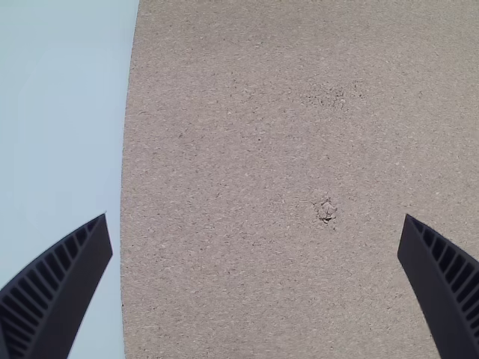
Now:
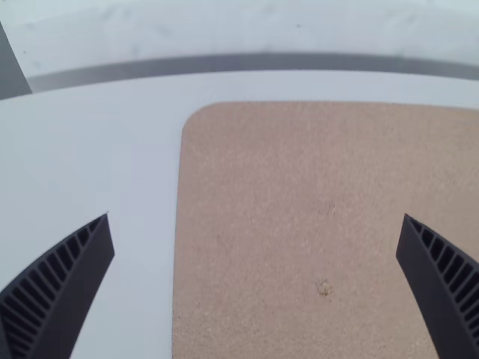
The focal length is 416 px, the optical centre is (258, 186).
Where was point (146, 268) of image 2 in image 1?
[88, 183]
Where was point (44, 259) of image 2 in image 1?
on the gripper
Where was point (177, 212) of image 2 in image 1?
[129, 103]
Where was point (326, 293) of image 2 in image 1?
[329, 218]
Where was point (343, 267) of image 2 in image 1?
[352, 182]
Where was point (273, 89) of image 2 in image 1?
out of view
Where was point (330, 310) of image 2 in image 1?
[333, 243]
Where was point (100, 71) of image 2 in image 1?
out of view
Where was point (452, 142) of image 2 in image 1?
out of view
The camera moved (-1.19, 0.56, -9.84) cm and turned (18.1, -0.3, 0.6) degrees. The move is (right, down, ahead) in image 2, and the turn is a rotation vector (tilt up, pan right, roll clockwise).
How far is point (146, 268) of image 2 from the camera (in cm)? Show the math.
Match in image 1: (88, 183)
Lens distortion: too large to triangulate
Estimated depth ≈ 32.8 cm
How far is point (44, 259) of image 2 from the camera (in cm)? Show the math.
Match in image 1: it moves with the camera, so can't triangulate
Estimated depth ≈ 9.2 cm
